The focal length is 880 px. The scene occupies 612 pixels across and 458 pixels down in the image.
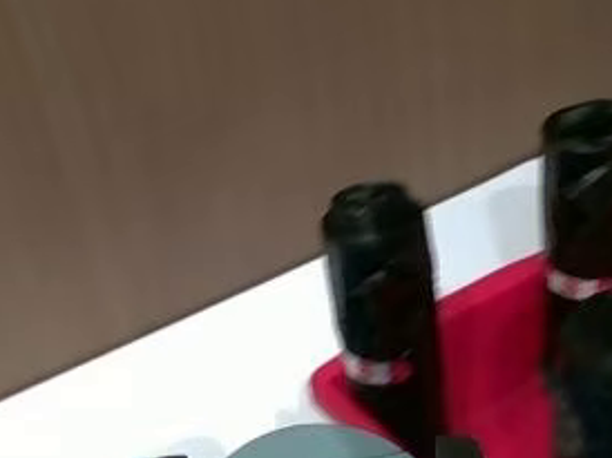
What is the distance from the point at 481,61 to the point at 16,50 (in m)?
0.324

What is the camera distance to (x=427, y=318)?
13.70 inches

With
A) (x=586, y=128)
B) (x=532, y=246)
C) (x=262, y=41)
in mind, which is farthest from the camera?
(x=532, y=246)

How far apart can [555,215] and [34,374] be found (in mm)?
320

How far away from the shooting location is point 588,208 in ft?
1.175

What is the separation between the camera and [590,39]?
67.1cm

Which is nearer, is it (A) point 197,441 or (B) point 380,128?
(A) point 197,441

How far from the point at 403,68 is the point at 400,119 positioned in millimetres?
36

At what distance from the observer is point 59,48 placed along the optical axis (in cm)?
45.6

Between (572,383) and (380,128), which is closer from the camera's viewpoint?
(572,383)

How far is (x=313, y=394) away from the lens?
0.385 meters

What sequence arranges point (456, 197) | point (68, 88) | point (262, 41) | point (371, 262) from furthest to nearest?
point (456, 197) > point (262, 41) > point (68, 88) > point (371, 262)

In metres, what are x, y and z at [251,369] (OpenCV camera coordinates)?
(-0.032, 0.082, 0.517)

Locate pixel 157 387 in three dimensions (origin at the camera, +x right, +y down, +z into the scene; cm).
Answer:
(-8.6, 9.2, 51.2)

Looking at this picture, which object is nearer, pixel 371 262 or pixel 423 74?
pixel 371 262

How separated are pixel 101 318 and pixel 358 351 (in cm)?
23.4

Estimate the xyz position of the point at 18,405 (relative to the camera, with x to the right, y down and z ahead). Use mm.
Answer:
(-167, 103, 511)

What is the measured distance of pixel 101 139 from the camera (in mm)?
488

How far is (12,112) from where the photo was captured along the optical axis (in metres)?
0.455

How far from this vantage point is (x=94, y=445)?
476 millimetres

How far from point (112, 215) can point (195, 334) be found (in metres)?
0.095

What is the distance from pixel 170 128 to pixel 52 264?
0.104 m

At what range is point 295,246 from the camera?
0.595 m
